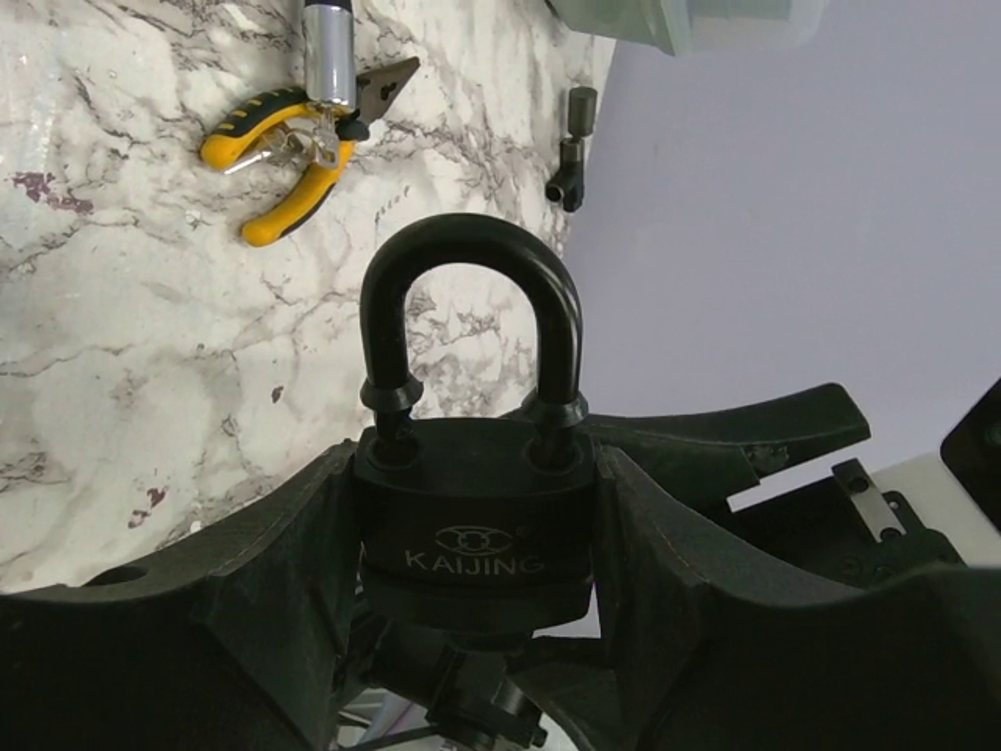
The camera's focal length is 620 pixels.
* **camera-to-pliers distance:** 251 mm
* **the padlock real width:** 41 mm
* **the pliers near 255,133–the padlock near 474,507 distance:** 207 mm
